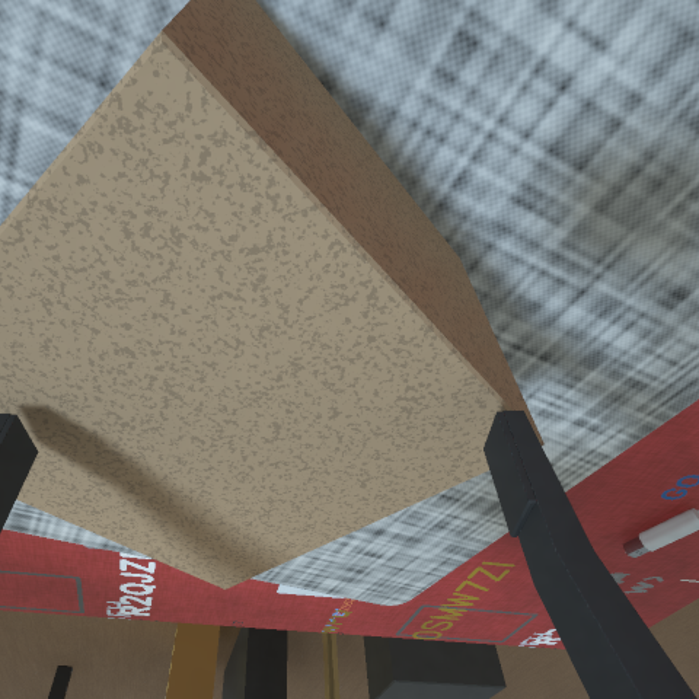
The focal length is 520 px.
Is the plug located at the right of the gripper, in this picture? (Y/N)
Y
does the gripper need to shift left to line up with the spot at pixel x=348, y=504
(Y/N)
N
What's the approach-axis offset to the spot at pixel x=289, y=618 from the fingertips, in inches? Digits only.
3.4
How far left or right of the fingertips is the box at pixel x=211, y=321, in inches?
left 0.3
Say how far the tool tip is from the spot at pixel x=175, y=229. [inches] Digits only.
1.7
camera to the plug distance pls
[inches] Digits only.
11.9
